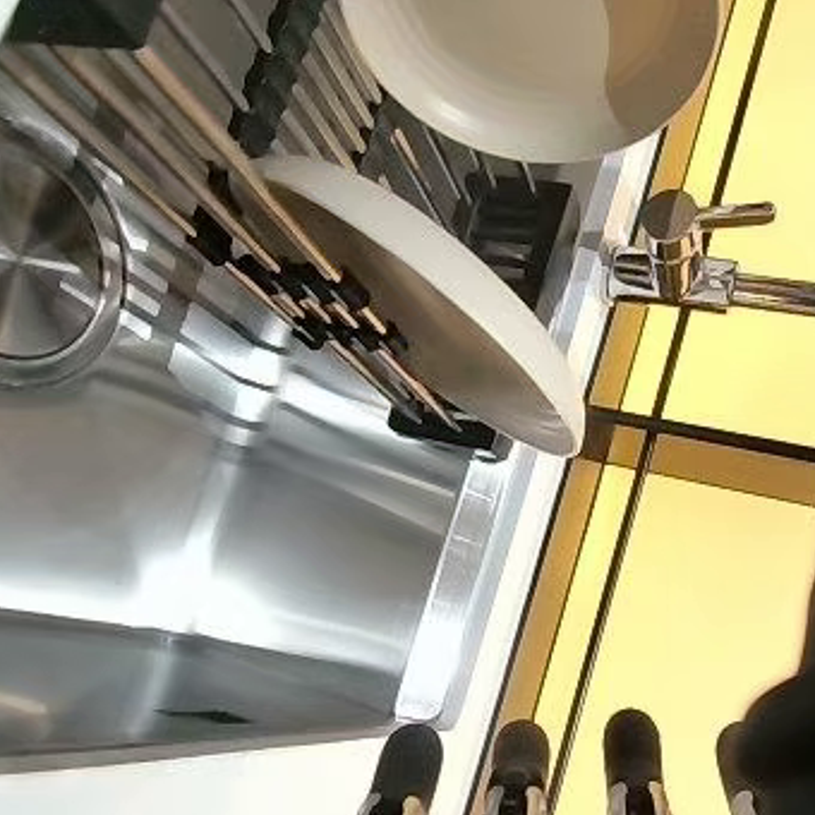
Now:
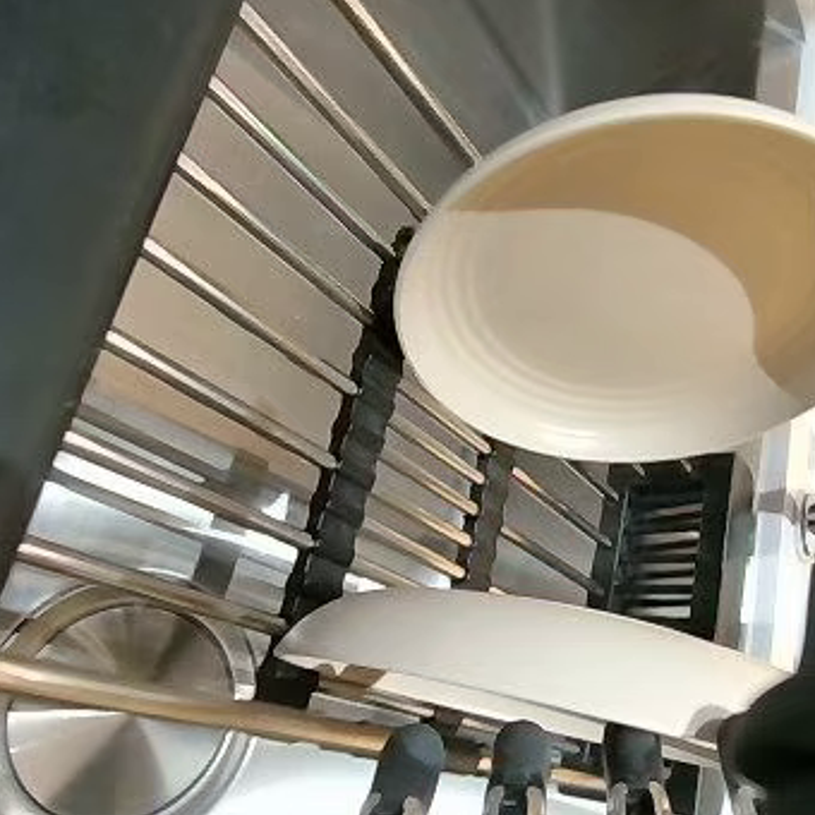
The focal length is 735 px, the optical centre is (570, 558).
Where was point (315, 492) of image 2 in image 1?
[252, 70]
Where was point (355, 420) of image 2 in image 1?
[290, 21]
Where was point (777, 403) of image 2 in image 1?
[611, 132]
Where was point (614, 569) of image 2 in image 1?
hidden
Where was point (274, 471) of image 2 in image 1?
[225, 37]
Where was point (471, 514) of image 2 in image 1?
[359, 152]
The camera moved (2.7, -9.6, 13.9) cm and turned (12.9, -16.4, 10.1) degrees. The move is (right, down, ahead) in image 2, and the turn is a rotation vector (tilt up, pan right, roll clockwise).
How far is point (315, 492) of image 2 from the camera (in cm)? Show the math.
Match in image 1: (252, 70)
Lens distortion: small
With the camera's turn undone = (252, 70) rotated by (-12.9, 16.4, -10.1) degrees = (446, 342)
Shift in y = 342 - 492 = -150 px
Pixels from centre = 342 - 558 = -216 px
Depth = (focal length · move down - pixels from centre · move ahead) / shift = (735 · (-9.6) - (-216) · 13.9) / (-150) = (-7056 - (-3002.4)) / (-150) = -4053.6 / (-150) = 27.0 cm
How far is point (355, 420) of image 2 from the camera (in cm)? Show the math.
Match in image 1: (290, 21)
Lens distortion: small
With the camera's turn undone = (290, 21) rotated by (-12.9, 16.4, -10.1) degrees = (471, 297)
Shift in y = 297 - 420 = -123 px
Pixels from centre = 297 - 558 = -261 px
Depth = (focal length · move down - pixels from centre · move ahead) / shift = (735 · (-9.6) - (-261) · 13.9) / (-123) = (-7056 - (-3627.9)) / (-123) = -3428.1 / (-123) = 27.9 cm
